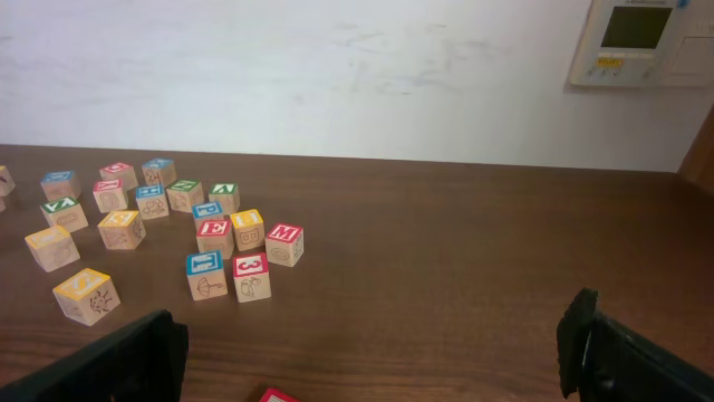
* **pixel (453, 260) compared to pixel (633, 30), nearer:** pixel (453, 260)
* **pixel (493, 181) compared to pixel (666, 385), nearer:** pixel (666, 385)
* **the wall panel at (642, 39) range from camera:** 52.4 cm
* **pixel (326, 60) z distance from camera:** 55.8 cm
* **pixel (463, 89) depth:** 57.7 cm
* **camera-to-pixel (187, 46) distance:** 54.9 cm
* **distance the wall panel at (642, 39) to pixel (453, 260):** 45.2 cm
* **measured distance pixel (326, 60) to pixel (493, 181):** 32.6 cm
